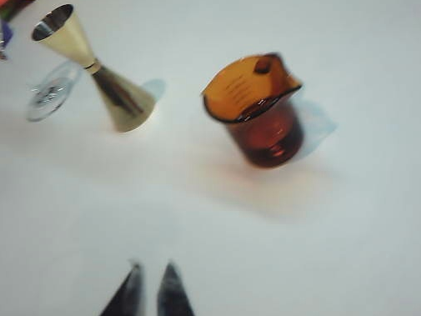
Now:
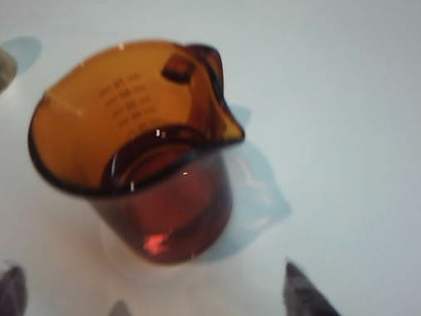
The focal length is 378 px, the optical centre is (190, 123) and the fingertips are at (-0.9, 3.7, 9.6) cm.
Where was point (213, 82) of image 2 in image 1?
[282, 66]
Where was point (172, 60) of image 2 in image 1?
[258, 63]
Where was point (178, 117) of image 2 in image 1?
[265, 92]
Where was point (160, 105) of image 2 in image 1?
[255, 89]
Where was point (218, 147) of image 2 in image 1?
[290, 92]
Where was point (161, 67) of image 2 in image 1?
[252, 69]
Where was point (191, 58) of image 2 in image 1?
[269, 59]
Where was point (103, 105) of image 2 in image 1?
[228, 94]
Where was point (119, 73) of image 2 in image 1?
[234, 76]
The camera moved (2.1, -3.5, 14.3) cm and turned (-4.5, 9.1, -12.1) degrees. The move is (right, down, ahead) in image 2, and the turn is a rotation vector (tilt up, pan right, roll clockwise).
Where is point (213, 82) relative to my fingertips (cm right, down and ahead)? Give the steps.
In image 1: (282, 66)
Lens distortion: small, but the point shifts too little to triangulate reliably
Estimated depth ≈ 11.6 cm
Right of the camera = (x − centre x) × depth / focal length = (213 − 190) × 11.6 / 378 = 0.7 cm
Down from the camera = (y − centre y) × depth / focal length = (82 − 123) × 11.6 / 378 = -1.3 cm
Offset = (right, down, depth) − fingertips = (0.7, -1.3, 11.6) − (-0.9, 3.7, 9.6) = (1.6, -5.0, 2.0) cm
Between the fingers? no
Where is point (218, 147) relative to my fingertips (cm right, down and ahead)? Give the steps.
In image 1: (290, 92)
Lens distortion: small
Without the rotation = (290, 92) rotated by (4.5, -9.1, 12.1) degrees = (236, 78)
Parallax in y = 78 − 147 = -69 px
Pixels from centre = 78 − 123 = -45 px
Depth = (focal length × move down − pixels from centre × move ahead) / parallax = (378 × (-3.5) − (-45) × 14.3) / (-69) = (-1323 − (-643.5)) / (-69) = -679.5 / (-69) = 9.8 cm
Right of the camera = (x − centre x) × depth / focal length = (218 − 190) × 9.8 / 378 = 0.7 cm
Down from the camera = (y − centre y) × depth / focal length = (147 − 123) × 9.8 / 378 = 0.6 cm
Offset = (right, down, depth) − fingertips = (0.7, 0.6, 9.8) − (-0.9, 3.7, 9.6) = (1.6, -3.1, 0.2) cm
Between the fingers? no
